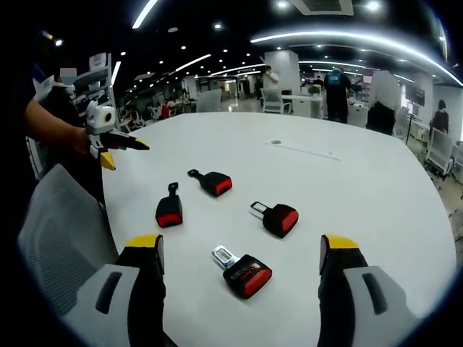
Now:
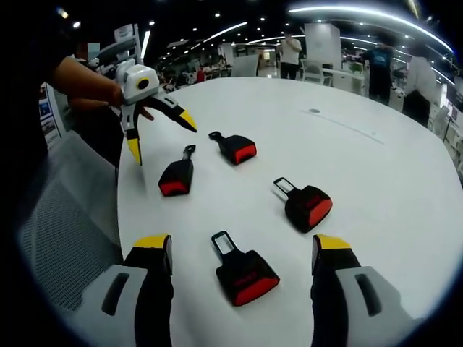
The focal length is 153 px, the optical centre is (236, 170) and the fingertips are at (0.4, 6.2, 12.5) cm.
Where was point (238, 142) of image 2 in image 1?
[216, 177]
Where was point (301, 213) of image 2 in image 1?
[276, 224]
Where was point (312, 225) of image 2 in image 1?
[286, 231]
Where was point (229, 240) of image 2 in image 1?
[226, 252]
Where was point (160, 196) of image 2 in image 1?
[158, 227]
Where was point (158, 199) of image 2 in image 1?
[157, 230]
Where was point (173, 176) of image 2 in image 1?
[167, 210]
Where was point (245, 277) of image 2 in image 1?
[246, 271]
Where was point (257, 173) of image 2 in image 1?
[236, 201]
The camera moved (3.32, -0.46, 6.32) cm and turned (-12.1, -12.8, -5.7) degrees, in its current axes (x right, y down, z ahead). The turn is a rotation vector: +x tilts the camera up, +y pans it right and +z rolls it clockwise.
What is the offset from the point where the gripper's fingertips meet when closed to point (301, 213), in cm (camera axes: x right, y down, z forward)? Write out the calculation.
Same point in image 1: (276, 224)
Lens distortion: small
Corrected for the turn = (276, 224) rotated by (12.1, 12.8, 5.7) degrees = (308, 198)
Disparity in y = 198 - 213 = -15 px
Pixels from centre = 198 - 170 = 28 px
Depth = (focal length · move down - pixels from centre · move ahead) / disparity = (153 · (-0.46) - 28 · 6.32) / (-15) = (-70.38 - 176.96) / (-15) = -247.34 / (-15) = 16.5 cm
Right of the camera ≈ 7.7 cm
Down from the camera ≈ 5.1 cm
From the fingertips = (right, down, depth) - fingertips = (7.7, 5.1, 16.5) - (0.4, 6.2, 12.5) = (7.3, -1.1, 4.0) cm
Would closing now pinch that exact spot? no
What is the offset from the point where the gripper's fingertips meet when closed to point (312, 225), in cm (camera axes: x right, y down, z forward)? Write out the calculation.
Same point in image 1: (286, 231)
Lens distortion: noticeable, but triangulation still works here
Corrected for the turn = (286, 231) rotated by (12.1, 12.8, 5.7) degrees = (317, 206)
Disparity in y = 206 - 225 = -19 px
Pixels from centre = 206 - 170 = 36 px
Depth = (focal length · move down - pixels from centre · move ahead) / disparity = (153 · (-0.46) - 36 · 6.32) / (-19) = (-70.38 - 227.52) / (-19) = -297.9 / (-19) = 15.7 cm
Right of the camera ≈ 9.0 cm
Down from the camera ≈ 6.6 cm
From the fingertips = (right, down, depth) - fingertips = (9.0, 6.6, 15.7) - (0.4, 6.2, 12.5) = (8.6, 0.4, 3.2) cm
Would closing now pinch that exact spot? no
